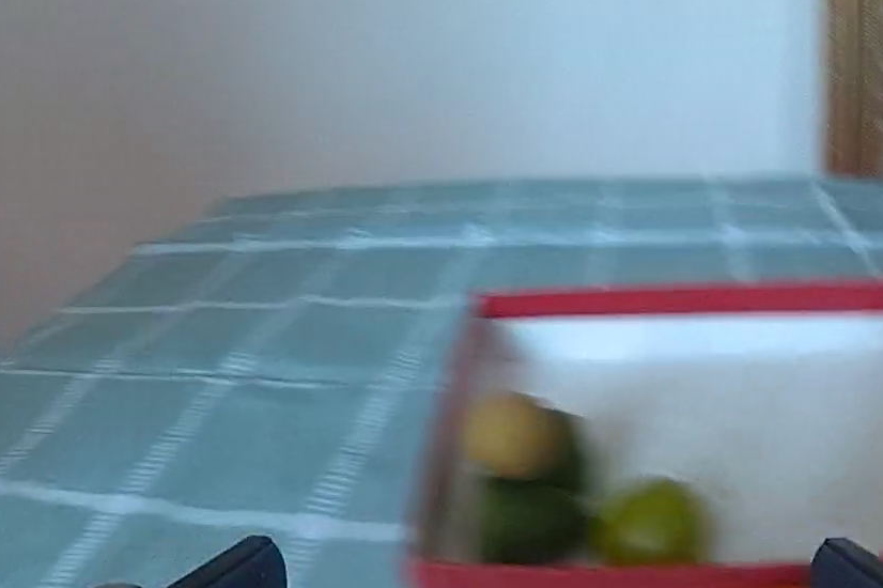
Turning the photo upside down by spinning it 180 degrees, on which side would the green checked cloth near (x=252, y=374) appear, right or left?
right
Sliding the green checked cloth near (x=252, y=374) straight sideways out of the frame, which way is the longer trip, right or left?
right
